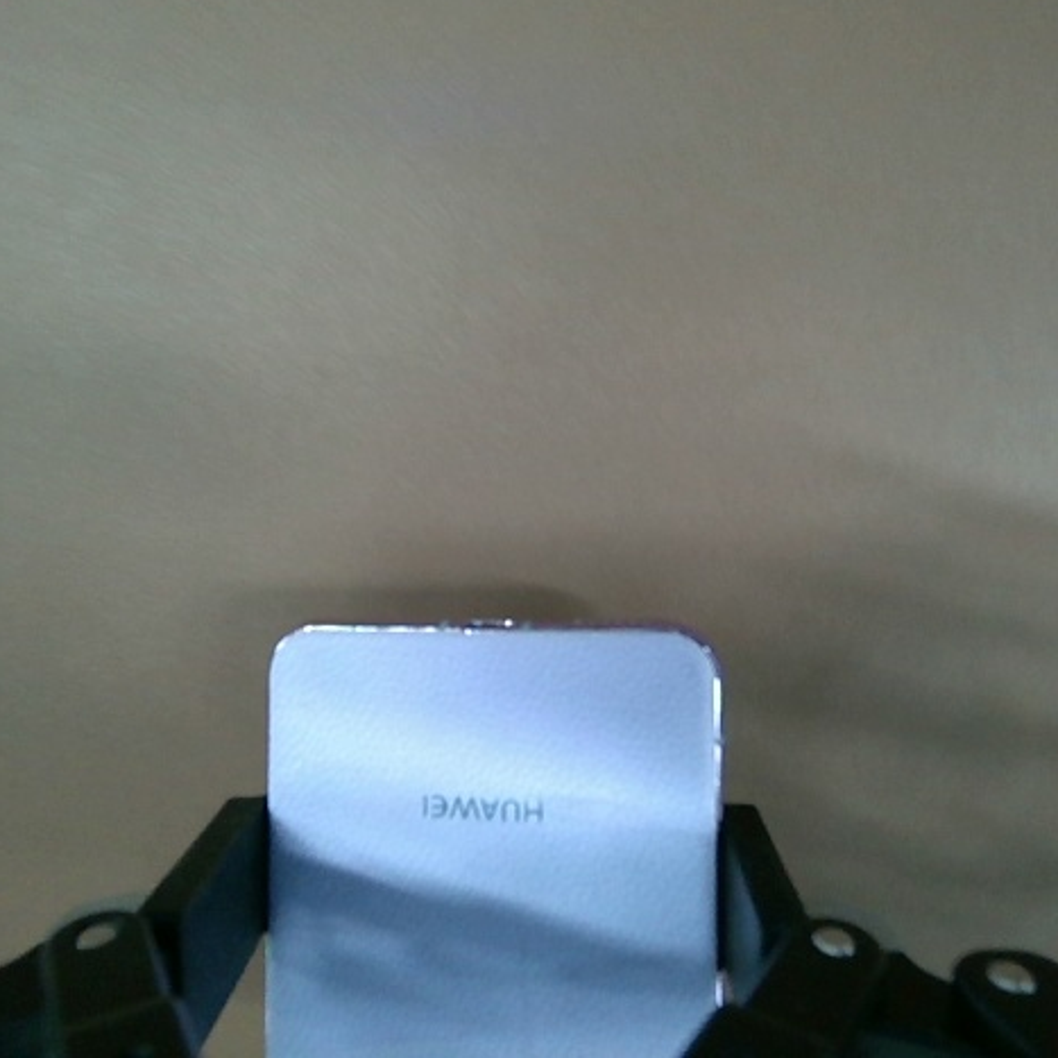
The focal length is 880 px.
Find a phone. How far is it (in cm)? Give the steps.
Pixel: (495, 796)
Opposite edges: (270, 841), (714, 841)
Span in pixels = 714 - 270 = 444 px
True span ≈ 7.0 cm
Distance = focal length · true span / span in pixels = 880 · 7.0 / 444 = 13.9 cm
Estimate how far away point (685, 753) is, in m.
0.135
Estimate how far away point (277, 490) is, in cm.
17.5
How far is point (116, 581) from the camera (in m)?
0.177
